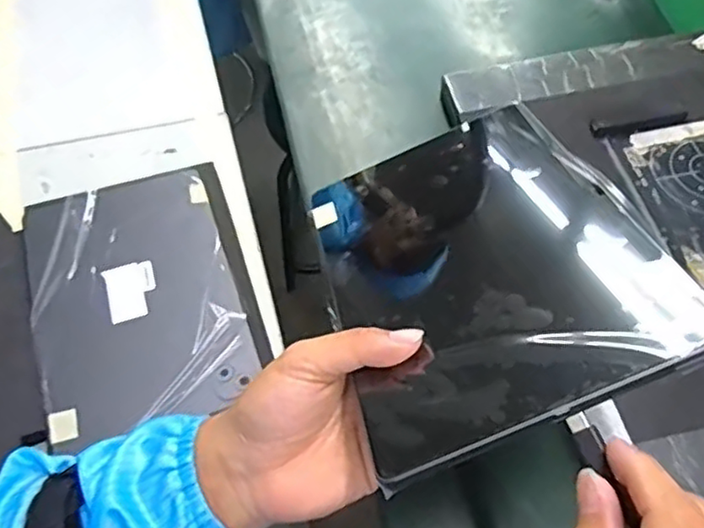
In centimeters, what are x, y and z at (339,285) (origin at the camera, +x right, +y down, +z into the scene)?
(-0.7, 1.3, 39.7)

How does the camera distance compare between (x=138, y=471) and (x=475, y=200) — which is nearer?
(x=138, y=471)

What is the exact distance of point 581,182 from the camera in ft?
1.24

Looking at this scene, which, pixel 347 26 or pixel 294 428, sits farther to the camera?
pixel 347 26

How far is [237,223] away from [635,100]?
1.233ft

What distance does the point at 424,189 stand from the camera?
42.5 cm

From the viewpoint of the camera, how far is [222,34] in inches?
51.18

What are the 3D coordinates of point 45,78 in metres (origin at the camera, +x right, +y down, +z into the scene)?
(-0.358, -0.217, 0.788)

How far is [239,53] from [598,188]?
1.11m

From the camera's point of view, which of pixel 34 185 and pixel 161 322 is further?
pixel 34 185

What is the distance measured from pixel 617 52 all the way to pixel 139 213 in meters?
0.46

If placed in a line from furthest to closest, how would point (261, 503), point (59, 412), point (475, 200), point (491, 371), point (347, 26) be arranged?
point (347, 26)
point (59, 412)
point (475, 200)
point (261, 503)
point (491, 371)

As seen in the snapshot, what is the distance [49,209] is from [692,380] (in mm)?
565

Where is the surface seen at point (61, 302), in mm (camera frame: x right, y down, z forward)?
(-246, 33, 572)

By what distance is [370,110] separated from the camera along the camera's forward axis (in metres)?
0.57

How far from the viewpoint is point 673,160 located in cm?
50.0

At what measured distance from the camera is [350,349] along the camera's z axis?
33.0 cm

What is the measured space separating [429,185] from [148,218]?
12.22 inches

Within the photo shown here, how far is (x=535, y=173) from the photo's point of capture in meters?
0.39

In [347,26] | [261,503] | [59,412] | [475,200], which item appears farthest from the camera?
[347,26]

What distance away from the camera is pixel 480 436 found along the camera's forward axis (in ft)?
0.93

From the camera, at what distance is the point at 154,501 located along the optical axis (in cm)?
35.1

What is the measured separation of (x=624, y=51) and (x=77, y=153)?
1.800ft
